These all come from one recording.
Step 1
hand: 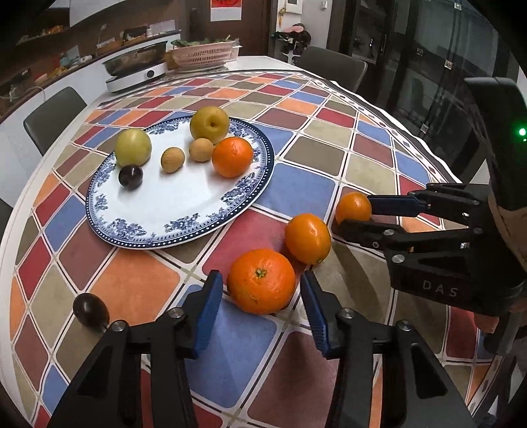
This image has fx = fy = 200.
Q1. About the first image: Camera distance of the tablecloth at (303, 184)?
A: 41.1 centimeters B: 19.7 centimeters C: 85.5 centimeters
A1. B

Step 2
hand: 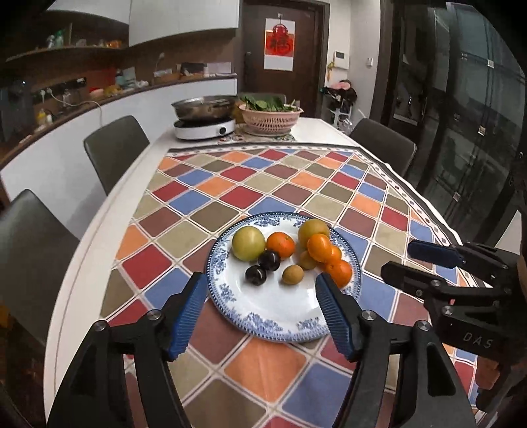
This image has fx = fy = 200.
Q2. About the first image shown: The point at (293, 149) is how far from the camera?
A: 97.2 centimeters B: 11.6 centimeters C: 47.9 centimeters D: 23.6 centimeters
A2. D

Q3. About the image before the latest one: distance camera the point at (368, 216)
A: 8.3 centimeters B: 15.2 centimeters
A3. B

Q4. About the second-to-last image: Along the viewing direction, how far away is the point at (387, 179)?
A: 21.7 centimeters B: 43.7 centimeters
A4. A

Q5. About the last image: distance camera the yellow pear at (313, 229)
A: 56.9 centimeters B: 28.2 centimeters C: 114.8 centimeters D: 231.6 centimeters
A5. B

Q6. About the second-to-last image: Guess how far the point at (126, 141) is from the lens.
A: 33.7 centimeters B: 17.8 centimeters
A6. B

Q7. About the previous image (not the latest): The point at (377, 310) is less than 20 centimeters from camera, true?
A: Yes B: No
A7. A

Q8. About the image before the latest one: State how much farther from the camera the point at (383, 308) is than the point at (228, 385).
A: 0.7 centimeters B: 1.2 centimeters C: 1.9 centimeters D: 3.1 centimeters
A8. D

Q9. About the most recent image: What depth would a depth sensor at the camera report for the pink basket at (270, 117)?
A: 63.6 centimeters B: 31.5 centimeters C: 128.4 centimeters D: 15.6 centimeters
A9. A

